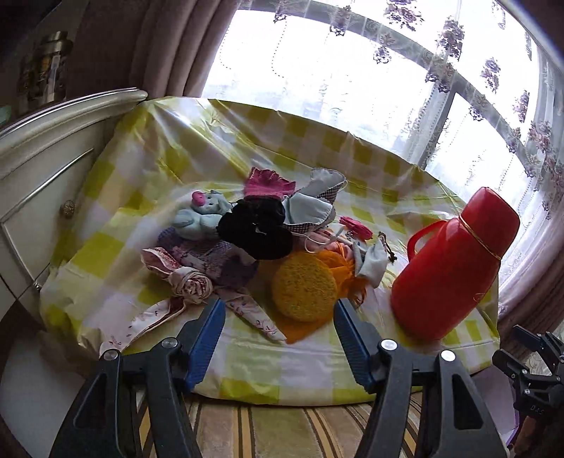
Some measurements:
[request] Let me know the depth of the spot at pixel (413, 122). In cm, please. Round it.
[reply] Approximately 54 cm
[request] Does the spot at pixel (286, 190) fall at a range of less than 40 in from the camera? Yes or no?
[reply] Yes
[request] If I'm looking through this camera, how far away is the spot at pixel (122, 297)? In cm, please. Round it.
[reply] Approximately 19 cm
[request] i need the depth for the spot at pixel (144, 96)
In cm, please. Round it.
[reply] Approximately 27 cm
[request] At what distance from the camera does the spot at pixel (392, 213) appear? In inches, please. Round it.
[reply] Approximately 22 in
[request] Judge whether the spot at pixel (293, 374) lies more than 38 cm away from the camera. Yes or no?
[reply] No
